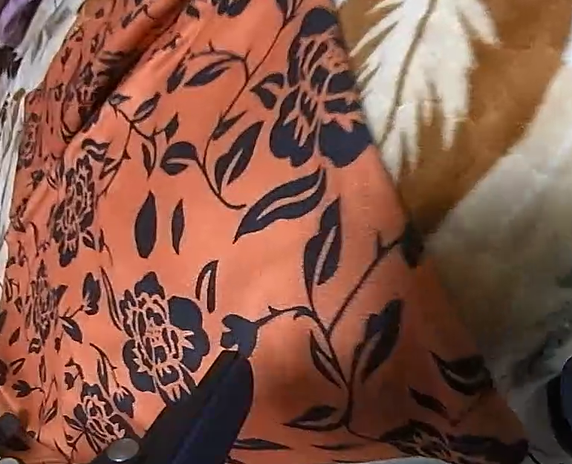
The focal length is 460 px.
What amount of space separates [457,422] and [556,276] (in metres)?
0.06

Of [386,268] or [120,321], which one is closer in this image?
[386,268]

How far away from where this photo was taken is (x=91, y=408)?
27.8 centimetres

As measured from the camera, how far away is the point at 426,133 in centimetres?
13.9

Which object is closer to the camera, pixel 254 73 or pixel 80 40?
pixel 254 73

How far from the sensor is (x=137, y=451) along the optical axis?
81mm

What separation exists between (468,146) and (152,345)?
0.18m

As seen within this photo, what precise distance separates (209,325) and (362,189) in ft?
0.30

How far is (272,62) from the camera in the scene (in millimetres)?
190

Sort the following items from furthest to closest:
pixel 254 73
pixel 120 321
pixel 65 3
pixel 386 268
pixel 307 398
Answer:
pixel 65 3 > pixel 120 321 > pixel 254 73 > pixel 307 398 > pixel 386 268

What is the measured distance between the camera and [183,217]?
20.7 cm

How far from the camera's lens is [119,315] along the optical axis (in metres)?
0.25

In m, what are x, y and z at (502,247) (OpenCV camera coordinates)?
(0.063, 0.005, 0.124)

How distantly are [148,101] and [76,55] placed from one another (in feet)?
0.76

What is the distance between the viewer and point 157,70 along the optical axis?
0.26 meters

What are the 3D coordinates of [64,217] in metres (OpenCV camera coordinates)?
(-0.173, -0.010, 0.323)

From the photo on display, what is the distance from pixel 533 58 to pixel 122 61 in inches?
11.15

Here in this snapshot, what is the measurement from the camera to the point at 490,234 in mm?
125

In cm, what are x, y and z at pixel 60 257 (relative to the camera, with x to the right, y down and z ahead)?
(-16.9, 1.8, 30.9)

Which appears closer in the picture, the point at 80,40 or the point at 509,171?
the point at 509,171

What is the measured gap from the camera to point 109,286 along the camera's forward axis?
0.25 metres

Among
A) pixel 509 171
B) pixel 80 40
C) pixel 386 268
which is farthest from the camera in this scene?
pixel 80 40

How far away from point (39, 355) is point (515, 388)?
378 millimetres
